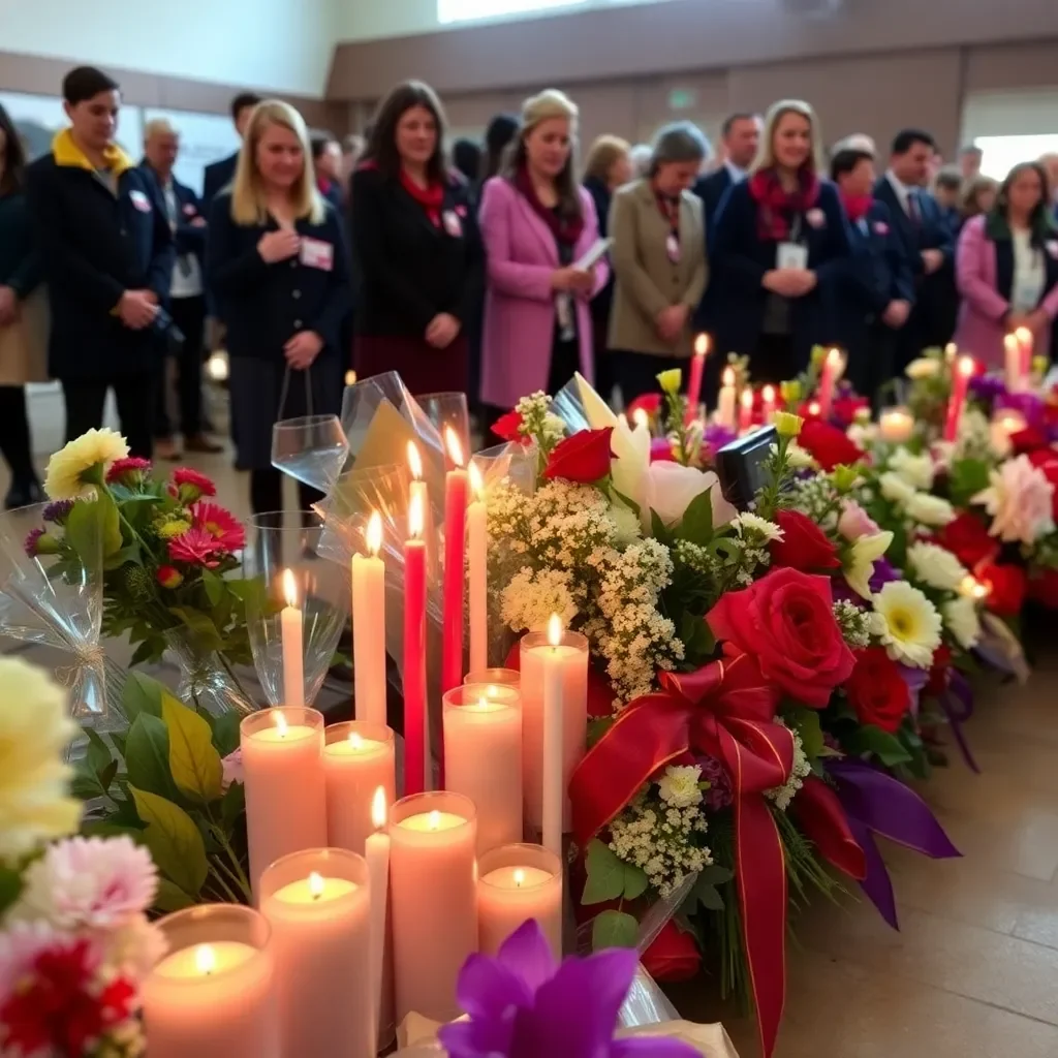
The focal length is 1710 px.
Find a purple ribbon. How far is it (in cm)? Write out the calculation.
Position in the image: (885, 821)
Edges: (858, 761), (898, 927)
Apparent size = √((898 − 858)² + (927 − 761)²) = 171 px
Physical size ≈ 19.5 cm
Distance = focal length × physical size / apparent size = 1710 × 19.5 / 171 = 195.0 cm
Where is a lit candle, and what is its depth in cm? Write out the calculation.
Position in the image: (414, 653)
Edges: (414, 494), (414, 792)
Apparent size = 792 − 494 = 298 px
Physical size ≈ 29.4 cm
Distance = focal length × physical size / apparent size = 1710 × 29.4 / 298 = 168.7 cm
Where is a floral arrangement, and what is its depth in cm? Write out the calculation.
Position in the image: (146, 548)
Edges: (55, 453), (250, 658)
Apparent size = √((250 − 55)² + (658 − 453)²) = 283 px
Physical size ≈ 31.9 cm
Distance = focal length × physical size / apparent size = 1710 × 31.9 / 283 = 192.8 cm
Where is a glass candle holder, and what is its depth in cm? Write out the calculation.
Position in the image: (432, 898)
Edges: (428, 1017), (436, 790)
Apparent size = √((436 − 428)² + (1017 − 790)²) = 227 px
Physical size ≈ 20.5 cm
Distance = focal length × physical size / apparent size = 1710 × 20.5 / 227 = 154.4 cm
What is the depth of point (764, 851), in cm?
174.8
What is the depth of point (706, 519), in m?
1.937
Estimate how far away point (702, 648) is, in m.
1.909
